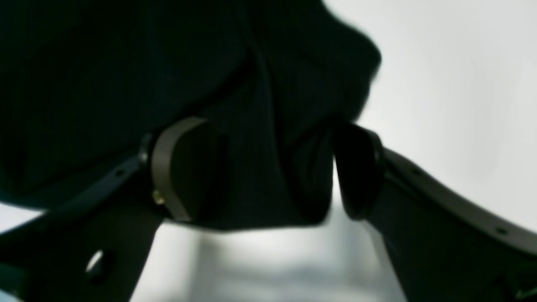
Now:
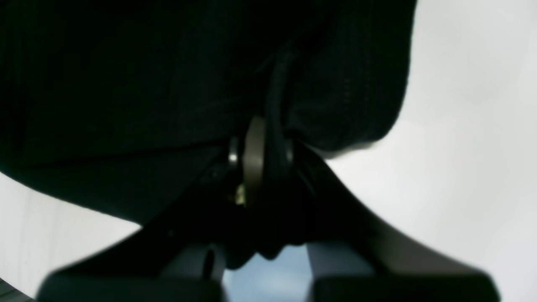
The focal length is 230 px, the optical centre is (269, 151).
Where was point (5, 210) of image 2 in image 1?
out of view
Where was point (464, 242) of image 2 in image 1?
out of view
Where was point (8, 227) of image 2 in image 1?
out of view
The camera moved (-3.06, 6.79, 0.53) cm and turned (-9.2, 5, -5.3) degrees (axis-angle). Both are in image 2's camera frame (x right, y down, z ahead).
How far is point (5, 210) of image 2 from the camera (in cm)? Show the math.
Same point in image 1: out of view, so can't triangulate
Depth by eye ≈ 17.5 cm
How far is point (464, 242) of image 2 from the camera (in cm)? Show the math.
Same point in image 1: out of view, so can't triangulate
Depth by eye ≈ 13.0 cm
